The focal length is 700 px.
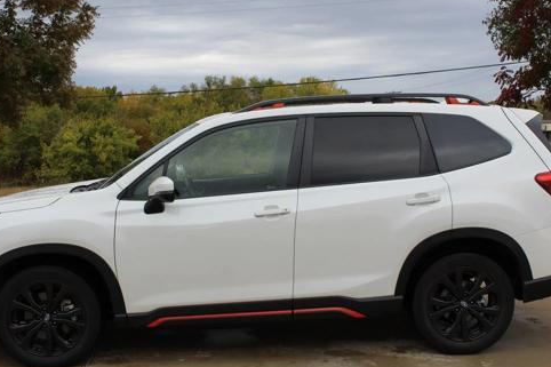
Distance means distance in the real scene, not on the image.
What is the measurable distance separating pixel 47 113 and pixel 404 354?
67173 mm

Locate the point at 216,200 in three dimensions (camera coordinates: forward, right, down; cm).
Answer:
(482, -41, 12)

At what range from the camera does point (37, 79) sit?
9.82 metres

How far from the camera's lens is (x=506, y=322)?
507cm

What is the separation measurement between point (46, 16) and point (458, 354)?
24.5 feet

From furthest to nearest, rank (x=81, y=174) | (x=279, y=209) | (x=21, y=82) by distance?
1. (x=81, y=174)
2. (x=21, y=82)
3. (x=279, y=209)

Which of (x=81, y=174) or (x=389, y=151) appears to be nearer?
(x=389, y=151)

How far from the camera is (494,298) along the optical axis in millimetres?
5065

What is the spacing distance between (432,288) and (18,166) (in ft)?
223

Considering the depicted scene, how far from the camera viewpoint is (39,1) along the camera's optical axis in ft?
31.2

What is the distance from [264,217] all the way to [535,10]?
725 centimetres

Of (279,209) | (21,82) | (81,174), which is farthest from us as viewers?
(81,174)

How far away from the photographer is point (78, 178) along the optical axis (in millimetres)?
50094

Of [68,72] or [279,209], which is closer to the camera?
[279,209]

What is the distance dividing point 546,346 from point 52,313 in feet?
11.9

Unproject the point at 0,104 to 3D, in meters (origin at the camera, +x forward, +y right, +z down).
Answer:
(9.59, -3.79, -1.09)

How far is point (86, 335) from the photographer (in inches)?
188

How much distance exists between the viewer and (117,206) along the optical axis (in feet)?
15.7

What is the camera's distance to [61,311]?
4797 mm

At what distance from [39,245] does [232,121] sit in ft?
5.17

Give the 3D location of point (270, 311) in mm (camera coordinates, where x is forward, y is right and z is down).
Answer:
(4818, -36, 878)

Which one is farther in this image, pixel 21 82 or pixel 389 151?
pixel 21 82

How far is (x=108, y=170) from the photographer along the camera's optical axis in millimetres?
52968
